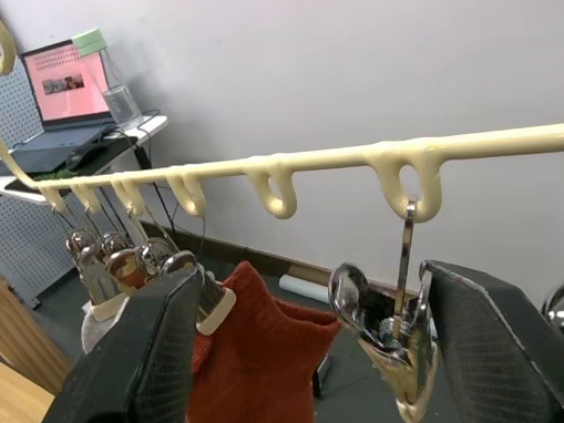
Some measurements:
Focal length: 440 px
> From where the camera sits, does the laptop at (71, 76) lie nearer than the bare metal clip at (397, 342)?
no
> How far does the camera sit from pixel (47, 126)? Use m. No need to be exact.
1.32
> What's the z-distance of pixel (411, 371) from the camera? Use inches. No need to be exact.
4
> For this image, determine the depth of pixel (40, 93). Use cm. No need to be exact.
130
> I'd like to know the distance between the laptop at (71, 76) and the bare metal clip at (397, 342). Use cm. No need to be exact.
134
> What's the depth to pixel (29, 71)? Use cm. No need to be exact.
130
